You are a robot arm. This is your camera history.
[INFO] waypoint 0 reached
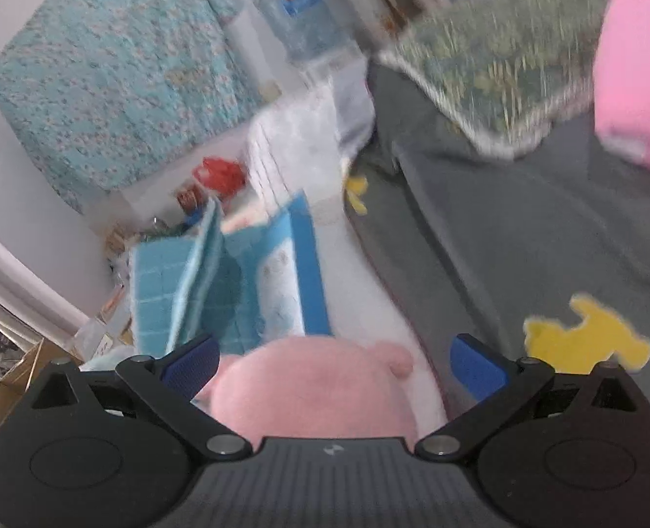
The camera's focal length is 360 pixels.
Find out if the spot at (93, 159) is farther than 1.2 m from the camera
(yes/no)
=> yes
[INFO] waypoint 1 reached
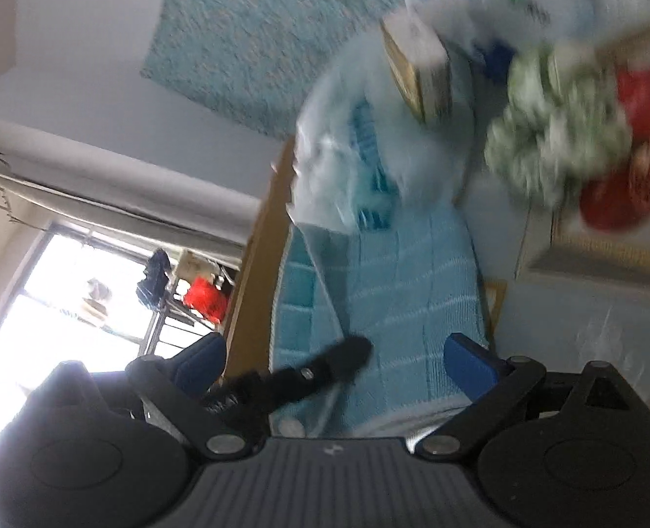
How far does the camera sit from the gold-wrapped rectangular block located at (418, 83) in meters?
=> 0.21
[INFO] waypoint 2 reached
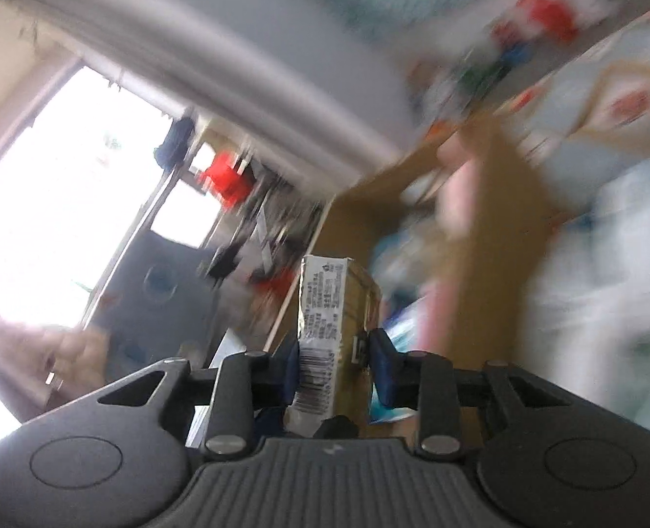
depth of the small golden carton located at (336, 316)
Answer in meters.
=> 0.12
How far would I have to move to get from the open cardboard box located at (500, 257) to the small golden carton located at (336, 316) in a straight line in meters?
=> 0.19
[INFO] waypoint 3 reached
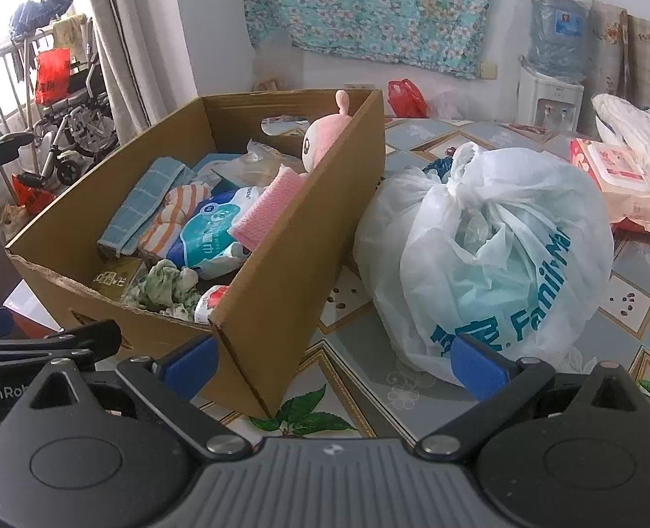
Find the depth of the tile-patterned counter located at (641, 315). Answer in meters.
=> 0.27
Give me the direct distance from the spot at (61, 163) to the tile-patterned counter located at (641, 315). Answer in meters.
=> 2.43
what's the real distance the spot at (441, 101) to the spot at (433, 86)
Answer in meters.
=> 0.10
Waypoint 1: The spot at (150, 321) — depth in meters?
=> 2.67
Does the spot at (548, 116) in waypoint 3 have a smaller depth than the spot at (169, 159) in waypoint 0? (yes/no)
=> yes
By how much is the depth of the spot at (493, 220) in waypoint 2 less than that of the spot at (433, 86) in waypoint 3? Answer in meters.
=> 1.44
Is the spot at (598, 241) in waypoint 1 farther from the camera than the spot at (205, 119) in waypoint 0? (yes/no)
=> no
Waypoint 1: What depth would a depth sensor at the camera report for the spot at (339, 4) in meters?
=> 1.52
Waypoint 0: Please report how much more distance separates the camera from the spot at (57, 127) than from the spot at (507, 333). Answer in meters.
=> 1.25
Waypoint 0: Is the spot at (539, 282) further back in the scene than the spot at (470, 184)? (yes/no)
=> no
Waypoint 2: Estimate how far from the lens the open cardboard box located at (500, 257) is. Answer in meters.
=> 0.26
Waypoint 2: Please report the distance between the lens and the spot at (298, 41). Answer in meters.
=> 1.46
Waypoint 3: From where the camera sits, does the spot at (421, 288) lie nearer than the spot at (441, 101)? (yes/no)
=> yes
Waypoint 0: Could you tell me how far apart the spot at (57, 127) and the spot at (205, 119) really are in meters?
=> 0.85
